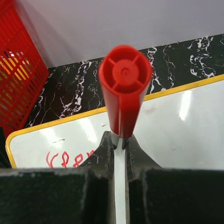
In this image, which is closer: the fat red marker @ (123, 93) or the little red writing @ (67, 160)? The nearer one is the fat red marker.
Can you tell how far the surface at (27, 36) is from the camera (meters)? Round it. 0.52 meters from the camera.
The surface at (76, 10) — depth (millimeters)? The camera is 482 millimeters from the surface at (76, 10).
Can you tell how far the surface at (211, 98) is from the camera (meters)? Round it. Maybe 0.18 meters.
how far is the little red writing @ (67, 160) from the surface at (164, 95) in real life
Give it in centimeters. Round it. I get 13 centimeters.
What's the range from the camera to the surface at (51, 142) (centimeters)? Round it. Looks like 22 centimeters.
